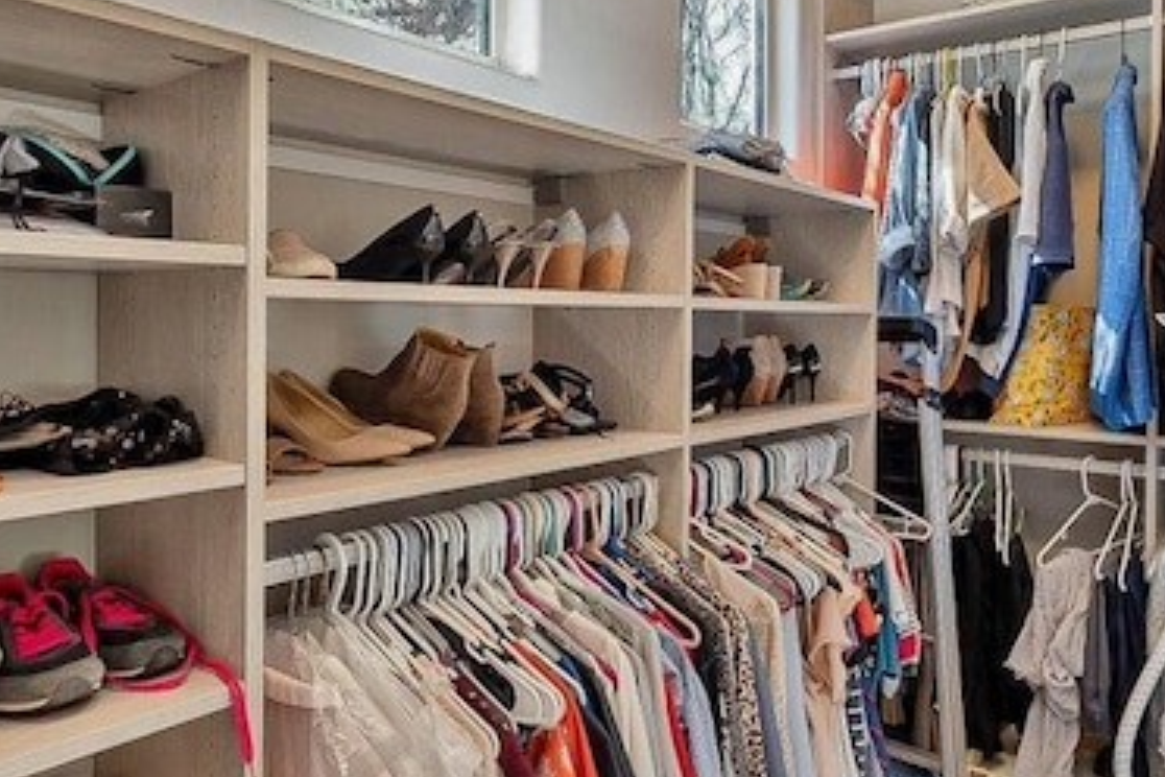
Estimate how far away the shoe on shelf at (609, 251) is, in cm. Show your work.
Edge pixels: (612, 212), (602, 291)
Actual size ≈ 14.0 cm
Apparent size = sqrt((612 - 602)^2 + (291 - 212)^2) = 80 px
Focal length ≈ 930 px
Depth = focal length * actual size / apparent size = 930 * 14.0 / 80 = 162.8 cm
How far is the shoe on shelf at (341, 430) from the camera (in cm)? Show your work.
Edge pixels: (268, 373), (431, 447)
Actual size ≈ 25.6 cm
Apparent size = sqrt((431 - 268)^2 + (447 - 373)^2) = 179 px
Depth = focal length * actual size / apparent size = 930 * 25.6 / 179 = 133.0 cm
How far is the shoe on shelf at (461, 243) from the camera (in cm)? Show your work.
Edge pixels: (470, 210), (470, 284)
Actual size ≈ 11.1 cm
Apparent size = 284 - 210 = 74 px
Depth = focal length * actual size / apparent size = 930 * 11.1 / 74 = 139.5 cm
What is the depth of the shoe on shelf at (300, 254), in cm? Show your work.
Edge pixels: (266, 268), (338, 268)
Actual size ≈ 9.3 cm
Apparent size = 338 - 266 = 72 px
Depth = focal length * actual size / apparent size = 930 * 9.3 / 72 = 120.1 cm
